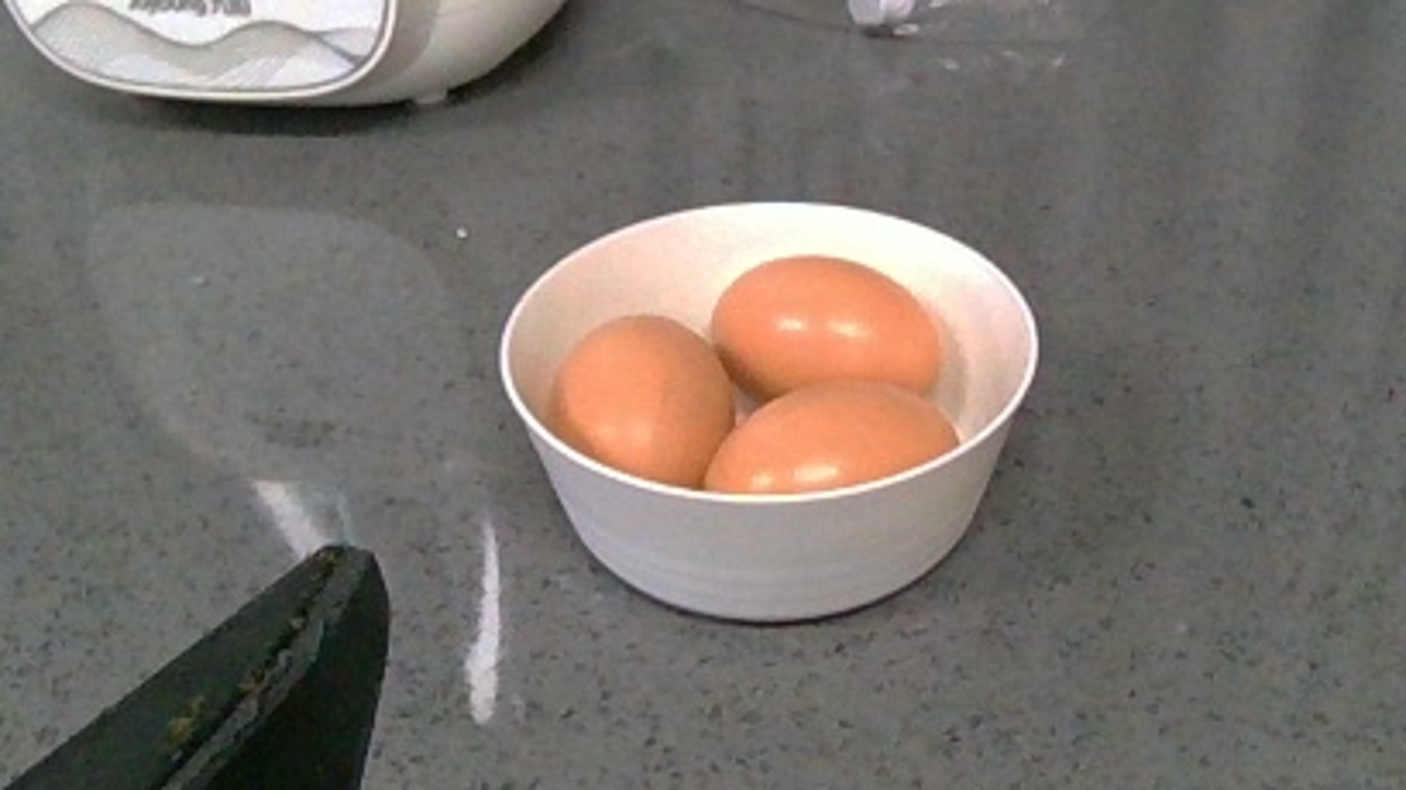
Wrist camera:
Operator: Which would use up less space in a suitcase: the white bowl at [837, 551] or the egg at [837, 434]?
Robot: The egg
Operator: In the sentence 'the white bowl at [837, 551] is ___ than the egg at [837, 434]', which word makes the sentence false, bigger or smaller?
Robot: Smaller
